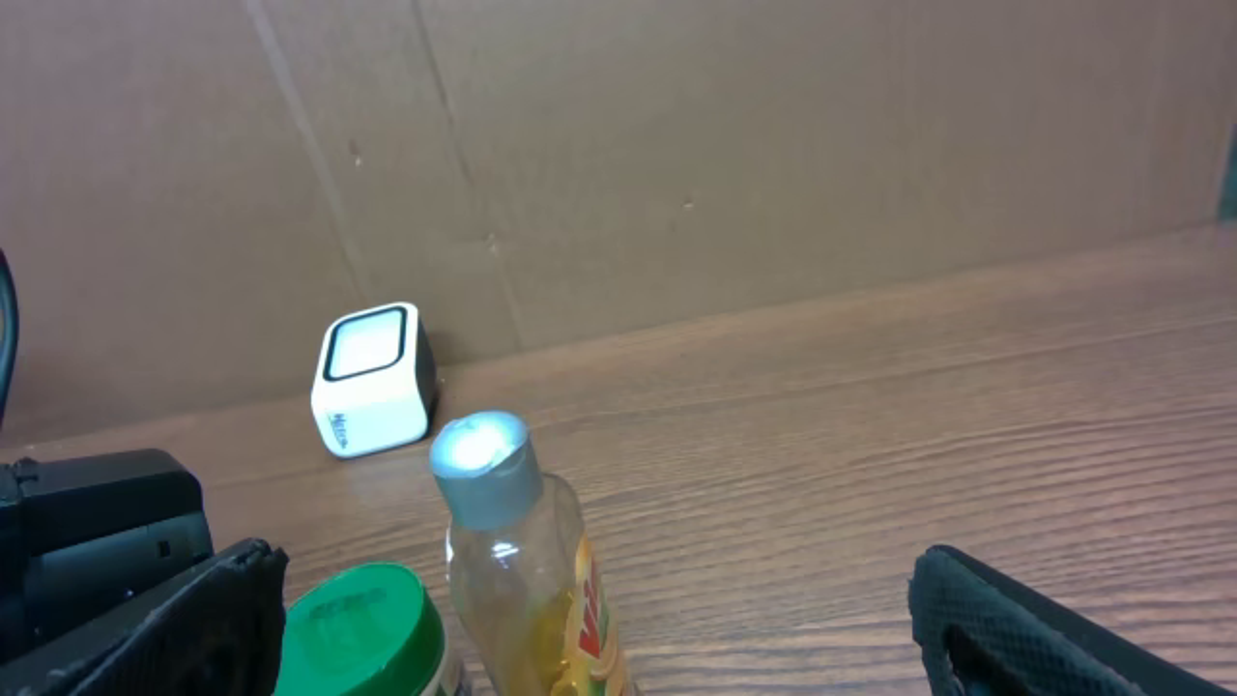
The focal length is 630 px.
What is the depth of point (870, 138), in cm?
54.9
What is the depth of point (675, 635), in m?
0.305
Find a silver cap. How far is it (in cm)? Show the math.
Pixel: (484, 461)
Edge pixels: (469, 417), (502, 524)
Apparent size = sqrt((502 - 469)**2 + (524 - 417)**2) = 112 px
Actual size ~ 3.4 cm
Depth = focal length * actual size / apparent size = 630 * 3.4 / 112 = 19.1 cm
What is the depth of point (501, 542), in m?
0.191
